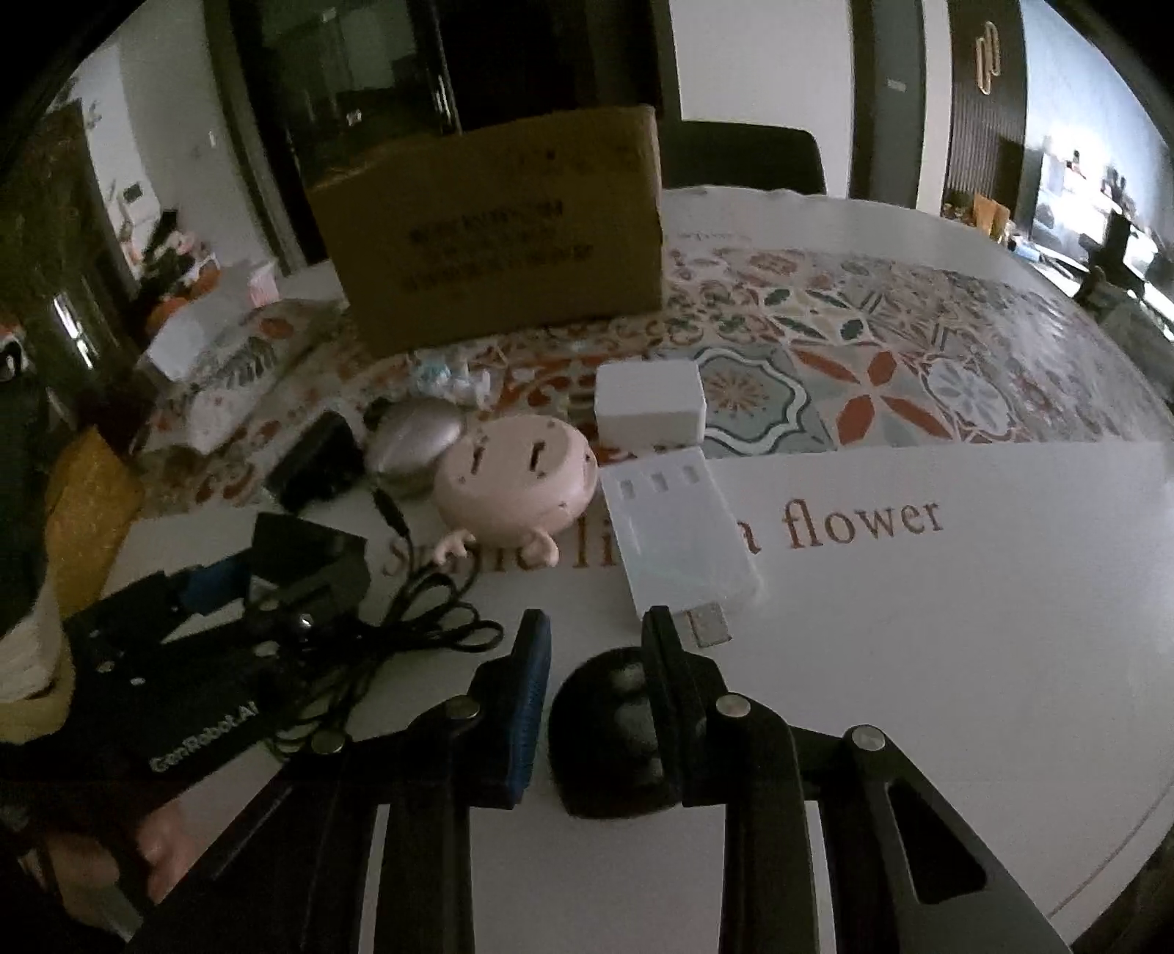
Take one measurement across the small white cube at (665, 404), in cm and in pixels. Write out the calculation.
Real span ≈ 5.3 cm
Endpoints: (594, 407), (705, 403)
Apparent span = √((705 − 594)² + (407 − 403)²) = 111 px
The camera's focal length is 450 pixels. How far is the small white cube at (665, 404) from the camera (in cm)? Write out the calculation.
Distance from the camera = focal length × real span ÷ apparent span = 450 × 5.3 ÷ 111 = 21.5 cm
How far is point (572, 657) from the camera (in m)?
0.163
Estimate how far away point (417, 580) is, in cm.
18.7
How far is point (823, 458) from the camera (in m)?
0.206
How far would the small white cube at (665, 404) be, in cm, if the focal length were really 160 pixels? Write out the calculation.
Distance from the camera = focal length × real span ÷ apparent span = 160 × 5.3 ÷ 111 = 7.6 cm
